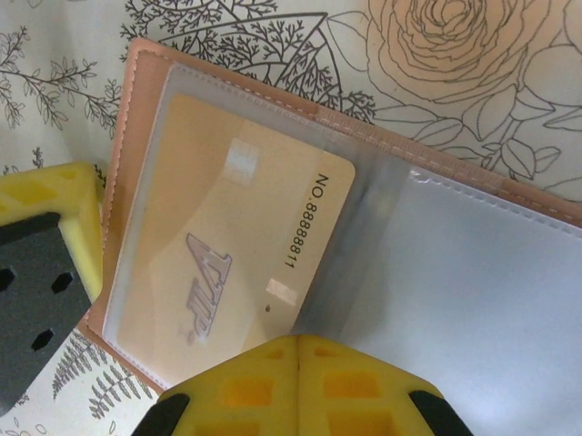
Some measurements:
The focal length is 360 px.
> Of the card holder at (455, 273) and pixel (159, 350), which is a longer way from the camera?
Depth comparison of the card holder at (455, 273) and pixel (159, 350): the farther is pixel (159, 350).
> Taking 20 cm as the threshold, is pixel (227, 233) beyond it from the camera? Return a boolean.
False
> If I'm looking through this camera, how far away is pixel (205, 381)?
Pixel (205, 381) appears at a camera distance of 6.8 cm.
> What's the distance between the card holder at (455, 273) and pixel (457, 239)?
The Euclidean distance from the card holder at (455, 273) to pixel (457, 239) measures 0.8 cm.
